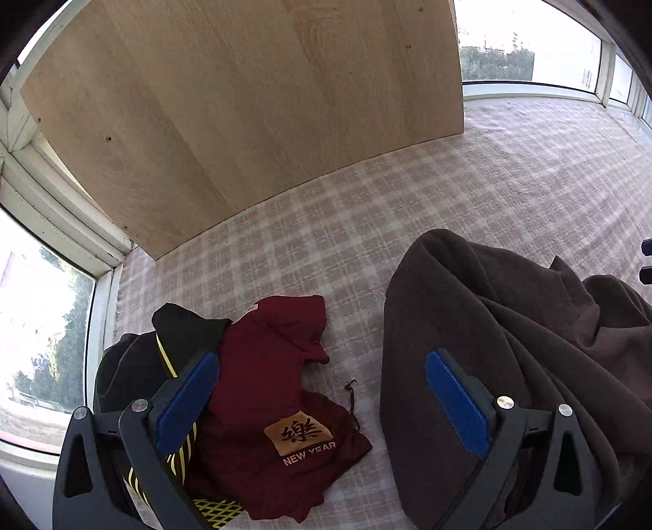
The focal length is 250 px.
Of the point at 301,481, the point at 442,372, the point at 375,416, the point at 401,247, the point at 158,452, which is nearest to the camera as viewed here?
the point at 158,452

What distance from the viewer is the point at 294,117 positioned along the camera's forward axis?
0.25 metres

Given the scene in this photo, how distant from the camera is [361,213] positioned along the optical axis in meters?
0.28

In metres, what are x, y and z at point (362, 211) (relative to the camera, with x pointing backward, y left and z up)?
(-0.276, -0.046, 0.072)

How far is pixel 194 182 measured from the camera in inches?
10.78

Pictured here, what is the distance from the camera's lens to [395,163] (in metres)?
0.30

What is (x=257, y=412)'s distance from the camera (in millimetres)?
138

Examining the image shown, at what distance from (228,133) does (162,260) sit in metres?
0.23

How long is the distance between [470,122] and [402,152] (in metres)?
0.16

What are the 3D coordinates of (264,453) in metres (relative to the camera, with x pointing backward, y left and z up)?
(-0.140, 0.041, -0.125)

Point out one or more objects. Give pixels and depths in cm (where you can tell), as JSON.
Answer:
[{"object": "crumpled dark brown garment", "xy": [509, 338]}, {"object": "window", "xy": [37, 326]}, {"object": "pink plaid bed cover", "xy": [367, 228], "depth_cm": 26.4}, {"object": "wooden board", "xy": [245, 114], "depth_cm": 22.8}]

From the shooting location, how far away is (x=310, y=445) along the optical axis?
15.5cm

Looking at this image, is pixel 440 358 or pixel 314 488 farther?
pixel 314 488

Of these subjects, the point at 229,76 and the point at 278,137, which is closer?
the point at 229,76

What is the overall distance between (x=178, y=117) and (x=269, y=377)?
0.914 feet

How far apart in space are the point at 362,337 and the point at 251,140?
248mm

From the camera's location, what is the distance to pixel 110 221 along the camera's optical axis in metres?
0.34

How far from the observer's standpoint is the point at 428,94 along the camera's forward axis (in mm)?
245
